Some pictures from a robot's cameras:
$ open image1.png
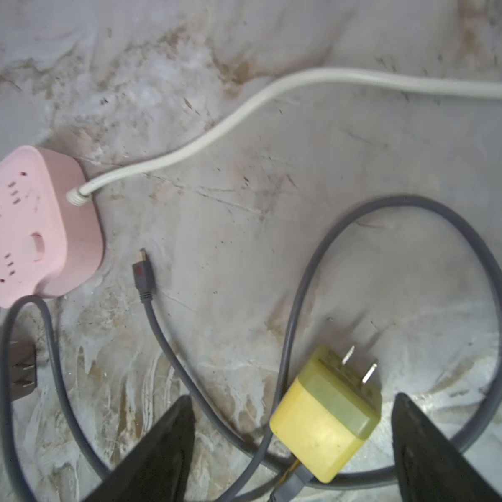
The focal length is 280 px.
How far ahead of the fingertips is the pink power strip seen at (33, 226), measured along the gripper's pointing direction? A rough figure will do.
12 cm.
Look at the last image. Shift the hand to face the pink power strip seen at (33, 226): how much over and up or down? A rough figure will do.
Left: 18 cm, up: 1 cm.
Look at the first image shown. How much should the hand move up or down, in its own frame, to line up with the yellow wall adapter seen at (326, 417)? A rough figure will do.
Down: 4 cm.
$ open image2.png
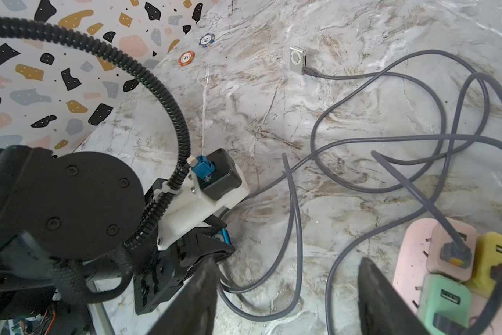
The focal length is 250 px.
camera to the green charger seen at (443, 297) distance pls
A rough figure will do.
18 cm.
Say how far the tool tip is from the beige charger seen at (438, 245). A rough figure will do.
16 cm.
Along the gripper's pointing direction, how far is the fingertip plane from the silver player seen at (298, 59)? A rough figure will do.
36 cm.
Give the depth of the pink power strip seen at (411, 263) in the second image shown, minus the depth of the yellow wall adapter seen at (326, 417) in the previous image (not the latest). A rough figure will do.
10 cm.
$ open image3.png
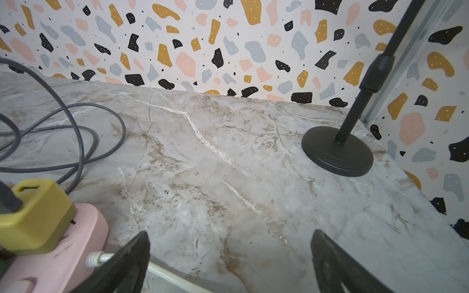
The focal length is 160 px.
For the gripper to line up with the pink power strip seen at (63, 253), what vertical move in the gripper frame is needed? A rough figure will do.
Down: 5 cm.
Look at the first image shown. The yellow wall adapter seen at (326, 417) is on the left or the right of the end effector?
Right.
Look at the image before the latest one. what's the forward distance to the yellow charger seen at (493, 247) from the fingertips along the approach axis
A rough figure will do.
7 cm.
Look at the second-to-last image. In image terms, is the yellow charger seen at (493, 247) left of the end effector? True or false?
False.
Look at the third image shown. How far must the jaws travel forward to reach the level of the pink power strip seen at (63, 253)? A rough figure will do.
2 cm.
